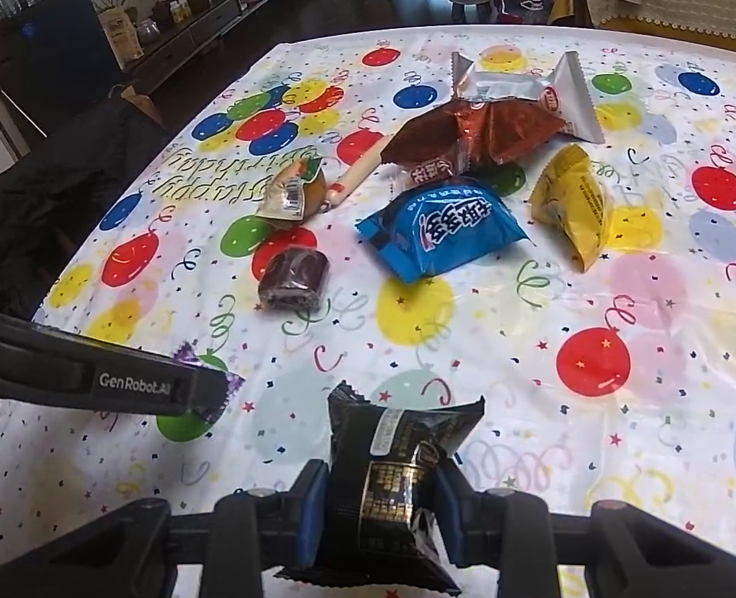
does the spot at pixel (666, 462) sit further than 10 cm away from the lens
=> yes
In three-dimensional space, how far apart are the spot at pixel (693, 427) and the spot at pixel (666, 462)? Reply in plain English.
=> It comes to 2.3 cm.
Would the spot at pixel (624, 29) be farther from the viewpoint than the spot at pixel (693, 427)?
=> yes
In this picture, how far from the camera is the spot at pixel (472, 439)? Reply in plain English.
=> It's about 21.2 cm away.
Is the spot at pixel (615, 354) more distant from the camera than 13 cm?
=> yes
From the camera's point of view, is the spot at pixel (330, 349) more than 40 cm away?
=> no
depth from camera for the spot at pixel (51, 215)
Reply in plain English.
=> Its depth is about 50.1 cm.
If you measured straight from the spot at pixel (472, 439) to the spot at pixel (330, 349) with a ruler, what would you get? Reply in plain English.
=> roughly 8.7 cm
